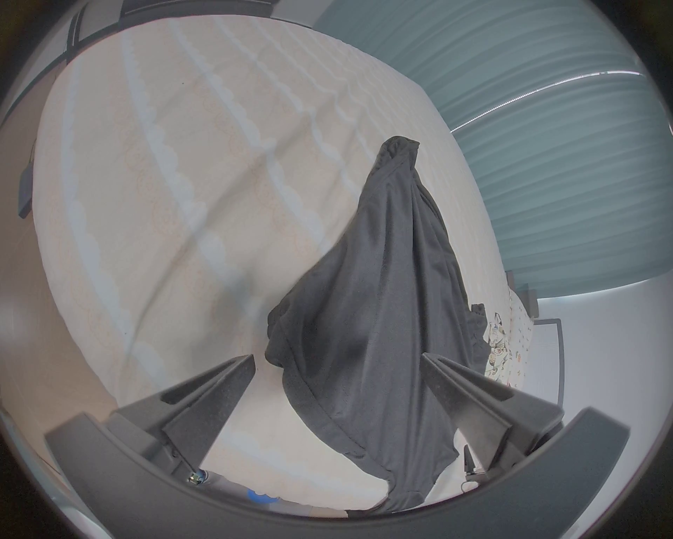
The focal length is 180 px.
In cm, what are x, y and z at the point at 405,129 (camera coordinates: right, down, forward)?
(15.0, -30.5, 32.1)

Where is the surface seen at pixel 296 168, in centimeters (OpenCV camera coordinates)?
(-3.6, -9.1, 14.9)

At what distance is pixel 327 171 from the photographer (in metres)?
0.169

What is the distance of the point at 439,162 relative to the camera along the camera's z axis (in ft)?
1.369

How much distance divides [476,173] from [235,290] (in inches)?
66.22

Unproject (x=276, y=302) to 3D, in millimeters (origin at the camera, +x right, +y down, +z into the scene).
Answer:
(-42, 23, 123)

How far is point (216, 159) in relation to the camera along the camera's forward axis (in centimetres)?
10.8

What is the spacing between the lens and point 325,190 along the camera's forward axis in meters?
0.164

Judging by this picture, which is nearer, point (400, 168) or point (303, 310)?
point (303, 310)

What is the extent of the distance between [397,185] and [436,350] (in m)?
0.236

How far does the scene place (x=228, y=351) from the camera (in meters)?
0.099

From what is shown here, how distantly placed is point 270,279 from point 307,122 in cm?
17.1

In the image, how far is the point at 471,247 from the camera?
1.494 ft

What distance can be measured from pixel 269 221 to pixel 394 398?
21.7 centimetres

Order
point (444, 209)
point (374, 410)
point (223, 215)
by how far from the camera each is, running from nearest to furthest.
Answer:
1. point (223, 215)
2. point (374, 410)
3. point (444, 209)

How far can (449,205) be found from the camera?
0.381 metres

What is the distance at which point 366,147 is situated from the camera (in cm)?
21.7

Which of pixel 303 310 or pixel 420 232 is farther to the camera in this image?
pixel 420 232

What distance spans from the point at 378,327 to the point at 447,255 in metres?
0.211

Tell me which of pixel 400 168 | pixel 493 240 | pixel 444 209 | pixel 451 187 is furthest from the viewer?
pixel 493 240

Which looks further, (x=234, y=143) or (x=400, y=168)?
(x=400, y=168)

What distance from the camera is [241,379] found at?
7.5 cm

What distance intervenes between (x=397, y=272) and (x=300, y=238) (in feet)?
0.374
